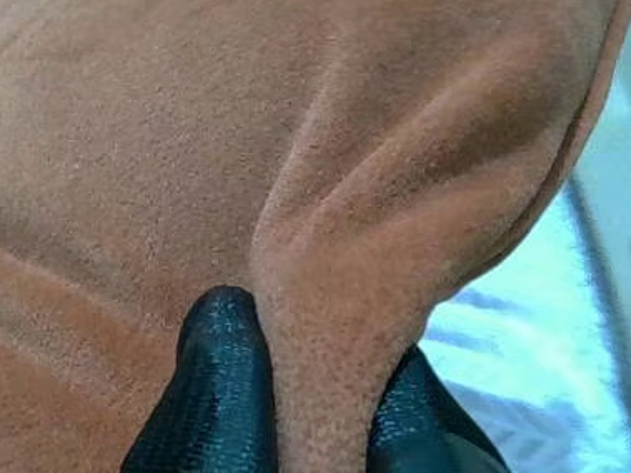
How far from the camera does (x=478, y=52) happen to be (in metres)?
0.12

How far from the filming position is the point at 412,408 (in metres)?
0.07

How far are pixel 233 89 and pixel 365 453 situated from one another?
0.07m

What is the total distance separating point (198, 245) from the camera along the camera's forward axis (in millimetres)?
112

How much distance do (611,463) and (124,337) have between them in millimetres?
464

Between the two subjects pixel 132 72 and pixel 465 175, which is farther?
pixel 132 72

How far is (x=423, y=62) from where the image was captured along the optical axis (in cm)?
11.5

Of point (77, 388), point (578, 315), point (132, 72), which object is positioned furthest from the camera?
point (578, 315)

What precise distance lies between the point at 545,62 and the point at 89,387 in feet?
0.30

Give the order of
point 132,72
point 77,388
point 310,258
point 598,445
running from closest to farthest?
point 310,258
point 77,388
point 132,72
point 598,445

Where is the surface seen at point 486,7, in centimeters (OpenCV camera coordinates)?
(2.9, -3.8, 12.0)

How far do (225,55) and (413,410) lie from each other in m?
0.08

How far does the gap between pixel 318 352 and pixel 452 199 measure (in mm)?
36

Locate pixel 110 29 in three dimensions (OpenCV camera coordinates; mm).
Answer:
(-42, -42, 136)

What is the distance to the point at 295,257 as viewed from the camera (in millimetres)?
86

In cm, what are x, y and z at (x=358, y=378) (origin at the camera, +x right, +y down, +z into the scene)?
(0.4, 1.4, 6.7)

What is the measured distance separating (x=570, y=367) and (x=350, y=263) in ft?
1.76

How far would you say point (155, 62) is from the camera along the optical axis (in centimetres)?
12.7

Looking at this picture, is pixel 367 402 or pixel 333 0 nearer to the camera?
pixel 367 402

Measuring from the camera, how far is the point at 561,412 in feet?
1.71

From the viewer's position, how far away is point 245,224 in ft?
0.36

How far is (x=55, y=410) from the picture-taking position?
0.11 meters

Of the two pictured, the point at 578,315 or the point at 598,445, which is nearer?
the point at 598,445
